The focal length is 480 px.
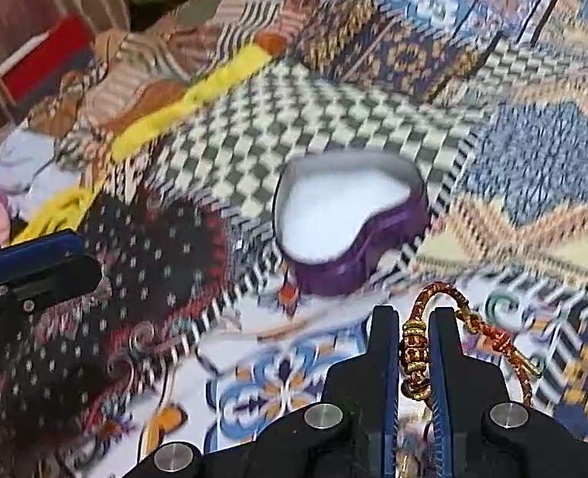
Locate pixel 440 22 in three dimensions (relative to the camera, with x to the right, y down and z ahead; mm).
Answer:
(158, -246, 482)

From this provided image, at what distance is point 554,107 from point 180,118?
38.2 centimetres

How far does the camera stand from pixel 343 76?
471mm

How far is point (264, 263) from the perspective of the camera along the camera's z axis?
12.69 inches

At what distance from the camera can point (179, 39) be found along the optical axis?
1019 millimetres

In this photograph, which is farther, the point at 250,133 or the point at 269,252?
the point at 250,133

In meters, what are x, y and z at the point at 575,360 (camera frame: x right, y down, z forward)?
(0.125, 0.058, 0.186)

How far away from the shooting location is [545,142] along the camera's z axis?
299 millimetres

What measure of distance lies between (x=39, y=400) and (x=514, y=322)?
0.989ft

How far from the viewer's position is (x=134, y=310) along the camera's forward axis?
0.309 meters

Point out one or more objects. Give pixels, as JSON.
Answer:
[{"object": "red-and-gold beaded bracelet", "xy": [416, 352]}]

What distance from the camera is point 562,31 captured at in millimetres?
463

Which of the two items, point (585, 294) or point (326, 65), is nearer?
point (585, 294)

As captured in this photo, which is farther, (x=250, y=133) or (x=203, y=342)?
(x=250, y=133)

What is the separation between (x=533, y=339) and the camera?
0.195 m

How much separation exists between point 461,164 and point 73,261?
249mm

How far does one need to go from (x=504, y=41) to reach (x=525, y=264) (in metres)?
0.352

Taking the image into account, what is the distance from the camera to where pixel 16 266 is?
7.72 inches
